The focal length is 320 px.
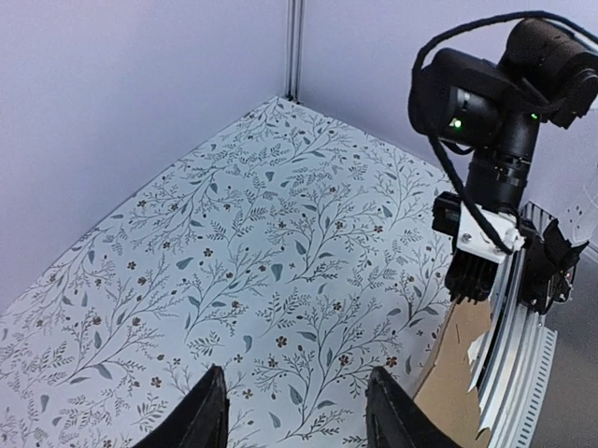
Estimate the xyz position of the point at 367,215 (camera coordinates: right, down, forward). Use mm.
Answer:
(139, -7, 611)

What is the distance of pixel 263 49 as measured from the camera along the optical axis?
2.375 ft

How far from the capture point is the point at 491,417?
0.367 meters

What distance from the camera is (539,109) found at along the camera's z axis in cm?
18.7

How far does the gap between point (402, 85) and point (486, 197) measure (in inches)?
21.85

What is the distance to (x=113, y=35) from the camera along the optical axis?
0.400 meters

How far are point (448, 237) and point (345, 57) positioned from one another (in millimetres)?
512

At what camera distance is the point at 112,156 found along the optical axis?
0.526 metres

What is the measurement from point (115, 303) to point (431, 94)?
530mm

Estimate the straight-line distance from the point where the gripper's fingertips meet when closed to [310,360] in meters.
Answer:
0.373

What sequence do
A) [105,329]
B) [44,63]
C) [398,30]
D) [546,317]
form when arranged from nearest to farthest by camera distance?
[44,63]
[105,329]
[546,317]
[398,30]

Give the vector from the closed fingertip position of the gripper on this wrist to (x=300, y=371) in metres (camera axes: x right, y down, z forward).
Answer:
(0.005, 0.166, 0.330)

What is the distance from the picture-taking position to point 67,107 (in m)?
0.399

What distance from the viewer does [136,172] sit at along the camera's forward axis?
0.596 metres

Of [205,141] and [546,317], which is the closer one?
[546,317]

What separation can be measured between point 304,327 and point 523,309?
0.424m

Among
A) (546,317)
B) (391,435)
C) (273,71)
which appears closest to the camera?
(391,435)

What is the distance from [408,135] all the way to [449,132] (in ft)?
1.992

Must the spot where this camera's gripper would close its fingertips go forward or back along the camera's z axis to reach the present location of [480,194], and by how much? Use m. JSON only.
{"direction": "forward", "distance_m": 0.157}

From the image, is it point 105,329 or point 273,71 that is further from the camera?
point 273,71

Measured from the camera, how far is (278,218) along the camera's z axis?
1.946 feet

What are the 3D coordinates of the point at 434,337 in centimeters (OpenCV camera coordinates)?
(22.3, 19.3, 46.0)

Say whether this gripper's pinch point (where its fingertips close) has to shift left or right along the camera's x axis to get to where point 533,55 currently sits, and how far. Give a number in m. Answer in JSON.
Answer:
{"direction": "right", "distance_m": 0.184}

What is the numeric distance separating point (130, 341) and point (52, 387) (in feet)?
0.549

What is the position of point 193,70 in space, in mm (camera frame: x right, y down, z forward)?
(-212, -307, 588)

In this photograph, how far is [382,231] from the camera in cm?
58.9

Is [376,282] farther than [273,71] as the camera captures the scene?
No
